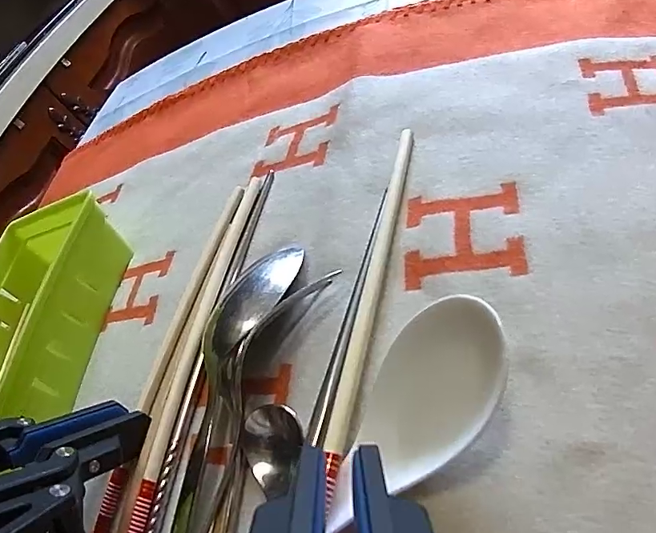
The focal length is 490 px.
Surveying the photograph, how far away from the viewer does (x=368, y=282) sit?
18.3 cm

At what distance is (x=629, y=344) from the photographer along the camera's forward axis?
5.04 inches

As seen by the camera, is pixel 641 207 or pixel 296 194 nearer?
pixel 641 207

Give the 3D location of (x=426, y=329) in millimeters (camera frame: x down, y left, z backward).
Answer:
(19, -30, -147)

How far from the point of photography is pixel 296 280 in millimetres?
201

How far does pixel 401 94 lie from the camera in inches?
9.63

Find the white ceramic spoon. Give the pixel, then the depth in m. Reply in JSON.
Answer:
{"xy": [438, 374], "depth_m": 0.138}

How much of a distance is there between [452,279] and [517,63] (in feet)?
0.44

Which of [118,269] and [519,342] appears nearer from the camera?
[519,342]

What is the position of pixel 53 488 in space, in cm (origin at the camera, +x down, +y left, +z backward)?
(6.5, 8.6, -12.2)

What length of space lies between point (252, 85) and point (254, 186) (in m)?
0.12

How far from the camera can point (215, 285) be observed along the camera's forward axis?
8.44 inches

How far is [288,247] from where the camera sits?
0.21 metres

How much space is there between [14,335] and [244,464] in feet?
0.77

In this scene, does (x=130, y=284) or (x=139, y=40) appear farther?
(x=139, y=40)

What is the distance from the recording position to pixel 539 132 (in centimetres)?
19.1

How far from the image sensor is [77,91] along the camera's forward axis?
24.24 inches

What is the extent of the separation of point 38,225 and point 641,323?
0.34 m
